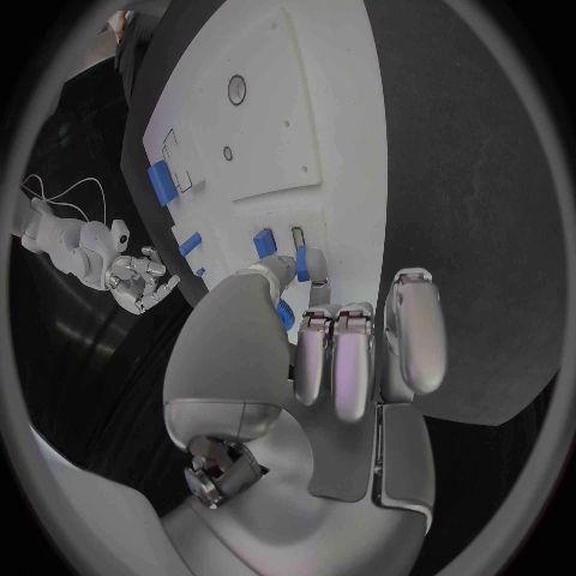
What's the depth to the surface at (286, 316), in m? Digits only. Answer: 0.230
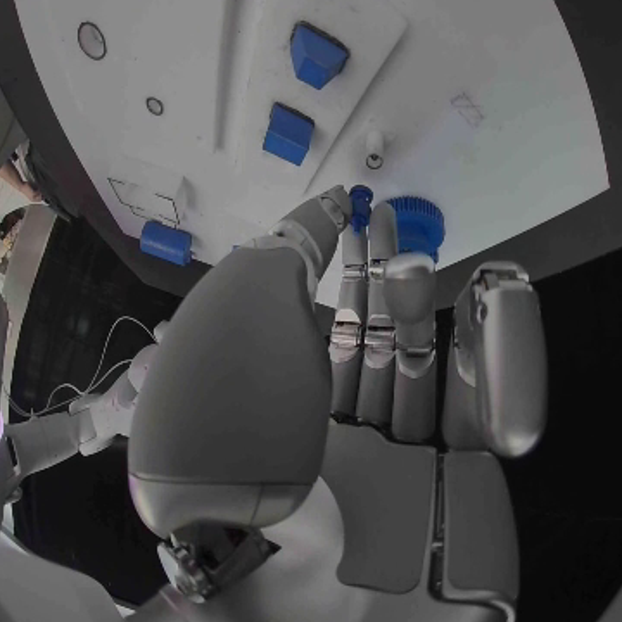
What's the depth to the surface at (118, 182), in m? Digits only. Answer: 0.140
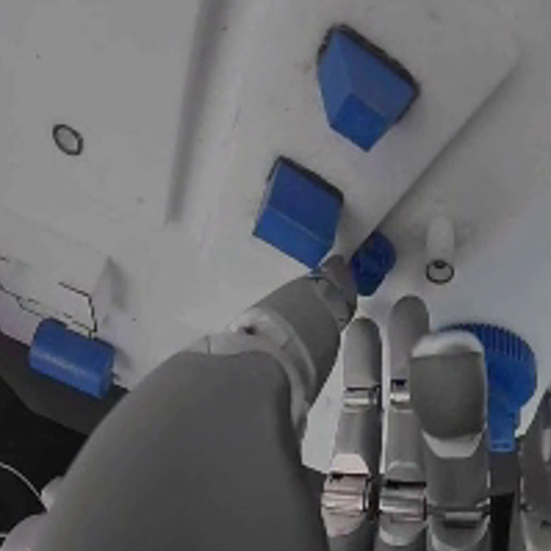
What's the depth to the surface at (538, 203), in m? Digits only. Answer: 0.100
